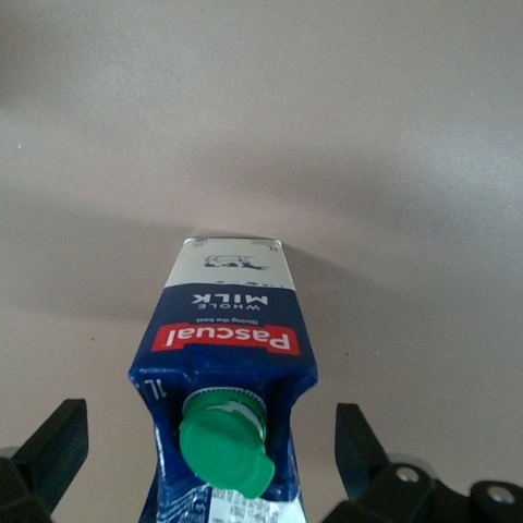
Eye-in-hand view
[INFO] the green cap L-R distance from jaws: 6 millimetres right
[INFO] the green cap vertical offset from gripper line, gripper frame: 16 millimetres up
